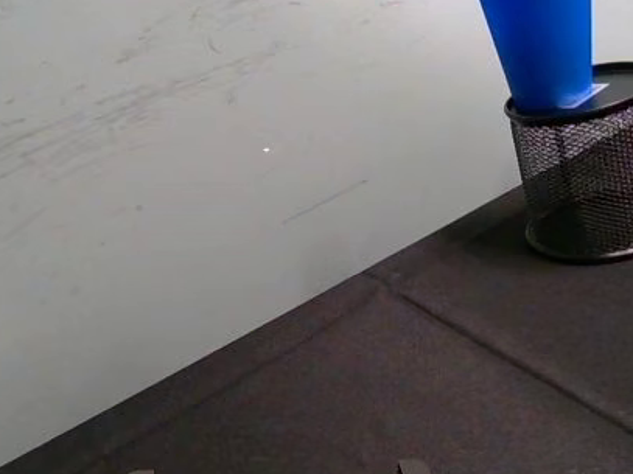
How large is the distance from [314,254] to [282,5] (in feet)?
0.960

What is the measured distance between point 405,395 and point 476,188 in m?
0.542

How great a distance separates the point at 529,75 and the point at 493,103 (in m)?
0.444

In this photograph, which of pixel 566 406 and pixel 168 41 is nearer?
pixel 566 406

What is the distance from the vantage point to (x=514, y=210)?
48.1 centimetres

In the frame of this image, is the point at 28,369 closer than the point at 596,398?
No

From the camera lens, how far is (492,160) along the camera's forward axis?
832 mm

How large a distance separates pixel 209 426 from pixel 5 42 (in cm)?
42.9

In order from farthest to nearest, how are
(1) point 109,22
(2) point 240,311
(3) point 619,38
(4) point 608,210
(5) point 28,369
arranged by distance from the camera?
(3) point 619,38 → (2) point 240,311 → (5) point 28,369 → (1) point 109,22 → (4) point 608,210

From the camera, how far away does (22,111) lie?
586mm

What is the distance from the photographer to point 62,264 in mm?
647

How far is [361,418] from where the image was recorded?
1.106 ft

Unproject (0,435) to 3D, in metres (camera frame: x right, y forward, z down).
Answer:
(-0.368, 0.675, 0.233)

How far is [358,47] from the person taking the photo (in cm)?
70.8

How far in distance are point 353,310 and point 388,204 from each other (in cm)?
37.2

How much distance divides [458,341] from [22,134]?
1.540ft

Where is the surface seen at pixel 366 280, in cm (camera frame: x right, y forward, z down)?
(3.6, 46.0, 3.2)

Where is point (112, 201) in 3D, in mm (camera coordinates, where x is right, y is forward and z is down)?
(-221, 648, -39)

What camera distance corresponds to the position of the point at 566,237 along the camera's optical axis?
1.315ft

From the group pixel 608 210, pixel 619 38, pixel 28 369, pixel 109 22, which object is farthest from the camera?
pixel 619 38

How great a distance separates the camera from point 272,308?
0.768m

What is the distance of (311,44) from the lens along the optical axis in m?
0.685
